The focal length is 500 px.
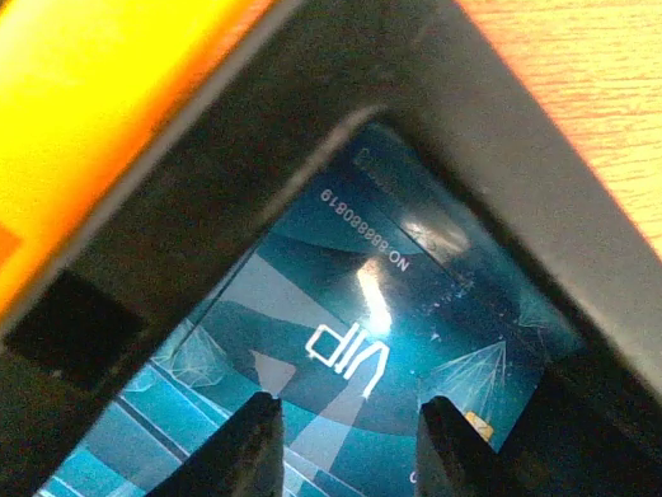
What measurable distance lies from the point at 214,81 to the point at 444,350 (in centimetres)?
10.6

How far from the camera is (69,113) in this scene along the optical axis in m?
0.051

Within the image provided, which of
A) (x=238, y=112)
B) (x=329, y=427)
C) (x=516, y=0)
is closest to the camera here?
(x=238, y=112)

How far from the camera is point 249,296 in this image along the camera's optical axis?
4.98 inches

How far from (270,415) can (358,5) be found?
2.59 inches

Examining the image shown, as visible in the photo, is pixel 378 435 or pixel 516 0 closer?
pixel 516 0

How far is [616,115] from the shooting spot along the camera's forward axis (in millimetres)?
125

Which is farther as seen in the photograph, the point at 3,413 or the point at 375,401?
the point at 375,401

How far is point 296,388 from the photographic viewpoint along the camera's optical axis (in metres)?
0.134

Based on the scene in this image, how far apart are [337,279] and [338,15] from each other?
84 millimetres

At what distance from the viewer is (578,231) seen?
0.201ft

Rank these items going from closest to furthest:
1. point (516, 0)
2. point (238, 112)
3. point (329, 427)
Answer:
1. point (238, 112)
2. point (516, 0)
3. point (329, 427)

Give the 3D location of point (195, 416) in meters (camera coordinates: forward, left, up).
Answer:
(0.131, 0.035, -0.044)

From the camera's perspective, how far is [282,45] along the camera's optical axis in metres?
0.051

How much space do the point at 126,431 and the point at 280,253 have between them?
0.061m

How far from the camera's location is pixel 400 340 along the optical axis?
5.30 inches

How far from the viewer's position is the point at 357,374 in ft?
0.443

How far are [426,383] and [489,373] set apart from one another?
19 mm

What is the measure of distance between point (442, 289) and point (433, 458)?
61 mm

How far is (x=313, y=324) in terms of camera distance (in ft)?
0.430

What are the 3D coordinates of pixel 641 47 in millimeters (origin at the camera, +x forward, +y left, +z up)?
(122, -79, 51)

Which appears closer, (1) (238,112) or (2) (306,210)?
(1) (238,112)

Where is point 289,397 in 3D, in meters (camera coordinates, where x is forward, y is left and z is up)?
(0.134, 0.011, -0.040)
